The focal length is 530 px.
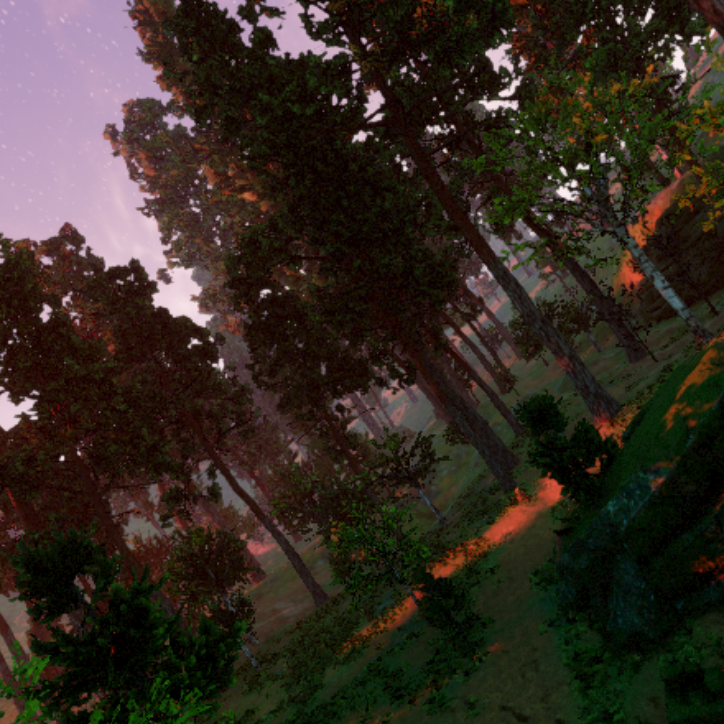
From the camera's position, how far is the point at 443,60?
32044 mm

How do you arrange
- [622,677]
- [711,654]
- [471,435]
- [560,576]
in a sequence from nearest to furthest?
[711,654] < [622,677] < [560,576] < [471,435]

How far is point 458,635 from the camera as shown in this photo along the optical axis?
1791cm

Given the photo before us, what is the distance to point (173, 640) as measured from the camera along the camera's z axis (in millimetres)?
18172

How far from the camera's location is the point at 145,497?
65828 mm

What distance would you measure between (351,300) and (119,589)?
65.8 ft

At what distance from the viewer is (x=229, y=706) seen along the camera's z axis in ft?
90.8

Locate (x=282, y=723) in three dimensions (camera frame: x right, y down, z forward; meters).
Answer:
(-3.36, 15.44, 21.67)

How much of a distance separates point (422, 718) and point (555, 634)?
5182 mm

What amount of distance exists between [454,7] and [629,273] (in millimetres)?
28955

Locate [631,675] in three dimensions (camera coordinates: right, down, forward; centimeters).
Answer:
(714, 832, 1303)

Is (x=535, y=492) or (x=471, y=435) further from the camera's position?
(x=471, y=435)

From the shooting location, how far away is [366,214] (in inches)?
1160

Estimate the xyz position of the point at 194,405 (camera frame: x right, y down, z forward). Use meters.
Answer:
(-12.90, 3.55, 41.74)

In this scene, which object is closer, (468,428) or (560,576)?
(560,576)

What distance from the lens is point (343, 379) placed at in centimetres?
3844

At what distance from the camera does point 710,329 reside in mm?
29426

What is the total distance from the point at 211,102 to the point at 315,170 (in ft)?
33.1

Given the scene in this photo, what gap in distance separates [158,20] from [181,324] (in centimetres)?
5146

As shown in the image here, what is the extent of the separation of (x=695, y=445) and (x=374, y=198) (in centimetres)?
2600

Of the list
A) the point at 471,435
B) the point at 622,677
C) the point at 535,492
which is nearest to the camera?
the point at 622,677

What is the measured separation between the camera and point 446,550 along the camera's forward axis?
92.5ft
